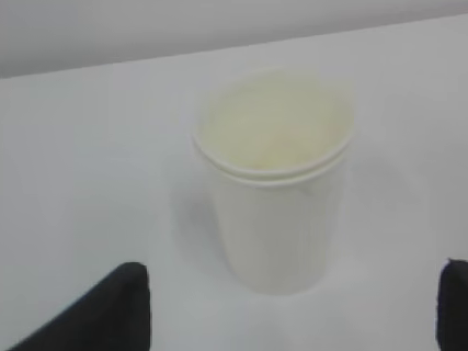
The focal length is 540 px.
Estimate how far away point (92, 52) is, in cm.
44.0
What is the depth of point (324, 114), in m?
0.238
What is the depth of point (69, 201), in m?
0.303
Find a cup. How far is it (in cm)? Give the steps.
Location: (275, 213)
Endpoints: (208, 188), (341, 191)
Apparent span = sqrt((341 - 208)^2 + (191 - 188)^2) = 133 px
Real span ≈ 5.6 cm
Distance from the camera = focal length * real span / apparent span = 540 * 5.6 / 133 = 22.7 cm
